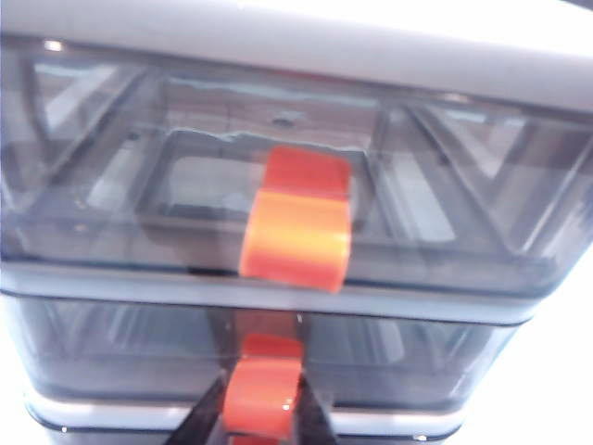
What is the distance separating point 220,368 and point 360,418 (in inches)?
1.79

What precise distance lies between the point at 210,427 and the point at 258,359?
2.5cm

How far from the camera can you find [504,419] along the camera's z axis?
192mm

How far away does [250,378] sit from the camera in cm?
10.0

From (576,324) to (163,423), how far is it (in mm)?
245

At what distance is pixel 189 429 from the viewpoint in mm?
78

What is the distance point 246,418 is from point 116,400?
38 mm

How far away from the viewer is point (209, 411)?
83 mm

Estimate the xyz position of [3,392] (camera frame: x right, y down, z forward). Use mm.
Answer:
(-121, 68, 168)

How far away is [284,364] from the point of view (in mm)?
102

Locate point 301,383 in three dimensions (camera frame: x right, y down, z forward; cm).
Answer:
(-0.1, 3.5, 9.2)

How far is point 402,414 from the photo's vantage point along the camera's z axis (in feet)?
0.412

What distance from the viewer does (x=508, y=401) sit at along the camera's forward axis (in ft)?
0.658

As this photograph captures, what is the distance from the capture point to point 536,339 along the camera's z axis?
23.7 centimetres

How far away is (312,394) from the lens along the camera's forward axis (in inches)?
3.44

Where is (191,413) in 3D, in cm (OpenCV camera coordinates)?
(-2.2, 3.7, 8.2)
